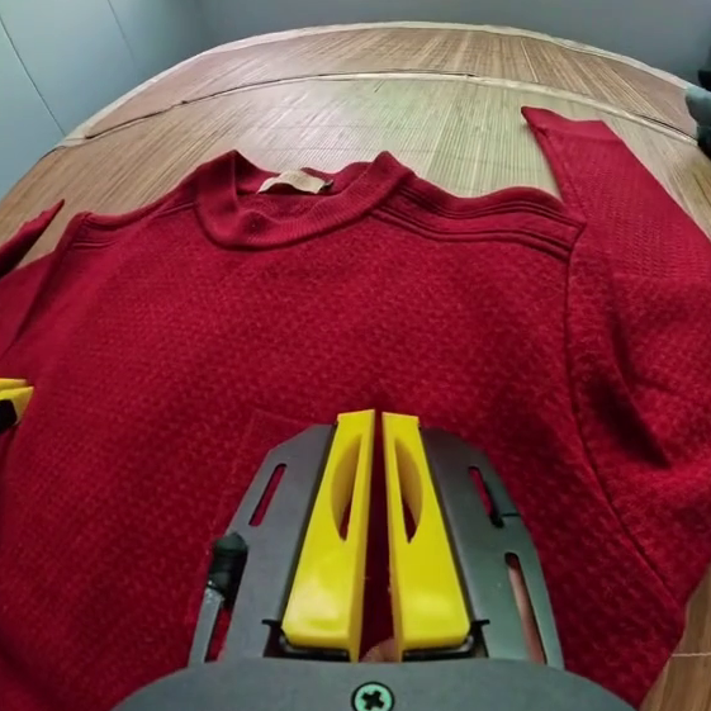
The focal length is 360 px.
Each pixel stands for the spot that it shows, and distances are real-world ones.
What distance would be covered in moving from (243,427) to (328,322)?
0.245ft

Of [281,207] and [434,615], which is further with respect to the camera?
[281,207]

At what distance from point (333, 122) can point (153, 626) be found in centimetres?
46.6

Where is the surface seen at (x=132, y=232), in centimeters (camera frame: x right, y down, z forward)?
(-21.5, -12.9, 30.6)

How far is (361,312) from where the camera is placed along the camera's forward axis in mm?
204

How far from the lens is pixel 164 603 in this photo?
0.442ft

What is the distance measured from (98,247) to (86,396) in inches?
7.29

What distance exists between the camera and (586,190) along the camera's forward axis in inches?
9.38

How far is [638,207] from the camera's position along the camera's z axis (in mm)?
224

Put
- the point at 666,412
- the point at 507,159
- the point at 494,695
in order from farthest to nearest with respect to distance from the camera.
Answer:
the point at 507,159
the point at 666,412
the point at 494,695

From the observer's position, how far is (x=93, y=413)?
0.20 meters

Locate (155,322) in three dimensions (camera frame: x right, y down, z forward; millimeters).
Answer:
(-140, -28, 232)

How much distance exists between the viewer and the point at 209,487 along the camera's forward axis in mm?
164

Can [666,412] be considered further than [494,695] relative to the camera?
Yes

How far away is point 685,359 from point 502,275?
0.356 feet

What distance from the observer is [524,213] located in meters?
0.22

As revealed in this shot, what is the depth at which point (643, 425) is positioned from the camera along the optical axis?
0.394ft

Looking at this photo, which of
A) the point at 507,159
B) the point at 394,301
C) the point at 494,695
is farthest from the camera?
the point at 507,159

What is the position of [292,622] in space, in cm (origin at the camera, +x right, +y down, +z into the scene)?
(-1.3, 4.9, 5.4)

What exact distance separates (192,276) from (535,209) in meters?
0.24

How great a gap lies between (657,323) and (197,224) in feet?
1.09

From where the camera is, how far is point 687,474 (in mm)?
100

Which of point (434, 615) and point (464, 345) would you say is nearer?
point (434, 615)
